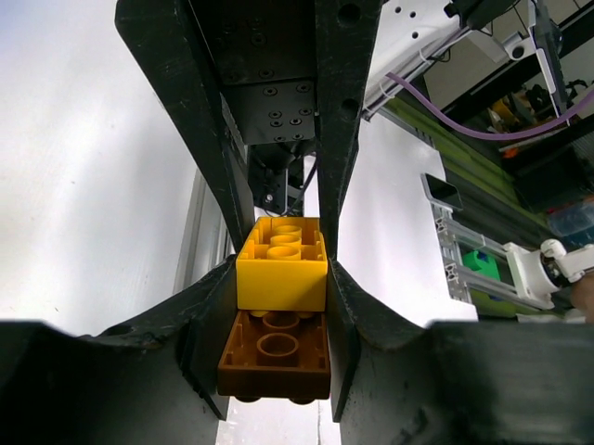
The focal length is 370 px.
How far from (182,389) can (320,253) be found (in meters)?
0.08

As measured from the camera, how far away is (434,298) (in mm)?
734

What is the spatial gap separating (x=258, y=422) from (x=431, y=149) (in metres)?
0.84

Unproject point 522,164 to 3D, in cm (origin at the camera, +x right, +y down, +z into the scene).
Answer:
(255.0, -69.2, 407.4)

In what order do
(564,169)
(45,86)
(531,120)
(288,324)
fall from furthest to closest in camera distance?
(531,120), (564,169), (45,86), (288,324)

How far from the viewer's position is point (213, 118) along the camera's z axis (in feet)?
0.45

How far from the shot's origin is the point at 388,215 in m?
0.76

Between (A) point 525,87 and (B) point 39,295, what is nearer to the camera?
(B) point 39,295

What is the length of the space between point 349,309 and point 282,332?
0.04 meters

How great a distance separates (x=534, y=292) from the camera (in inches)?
36.57

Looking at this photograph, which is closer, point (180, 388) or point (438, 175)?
point (180, 388)

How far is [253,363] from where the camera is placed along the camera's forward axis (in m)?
0.11

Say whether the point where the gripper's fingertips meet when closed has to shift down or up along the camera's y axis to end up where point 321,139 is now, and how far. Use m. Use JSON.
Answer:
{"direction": "up", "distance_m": 0.051}

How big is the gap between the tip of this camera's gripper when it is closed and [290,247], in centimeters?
0.9

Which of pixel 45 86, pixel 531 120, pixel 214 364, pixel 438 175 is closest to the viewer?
pixel 214 364

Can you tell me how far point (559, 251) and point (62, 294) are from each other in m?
1.05

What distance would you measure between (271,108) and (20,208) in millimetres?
340

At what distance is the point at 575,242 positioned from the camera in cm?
397.6

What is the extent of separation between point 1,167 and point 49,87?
12.7 centimetres

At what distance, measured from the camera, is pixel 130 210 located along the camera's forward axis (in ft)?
1.44

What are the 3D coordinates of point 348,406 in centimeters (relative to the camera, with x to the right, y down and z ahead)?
(1.0, 3.6, 7.2)

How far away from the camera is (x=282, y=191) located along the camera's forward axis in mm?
592

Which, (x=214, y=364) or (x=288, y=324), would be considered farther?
(x=288, y=324)

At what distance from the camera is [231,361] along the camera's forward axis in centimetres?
11.1

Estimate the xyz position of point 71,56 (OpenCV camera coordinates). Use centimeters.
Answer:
(-29.9, -22.5, 47.8)

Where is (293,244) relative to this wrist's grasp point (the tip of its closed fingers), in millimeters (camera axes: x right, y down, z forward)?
(5, -9, 2)

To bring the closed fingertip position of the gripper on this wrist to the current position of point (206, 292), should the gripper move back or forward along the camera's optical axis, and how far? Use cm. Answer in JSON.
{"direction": "back", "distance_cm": 4.7}
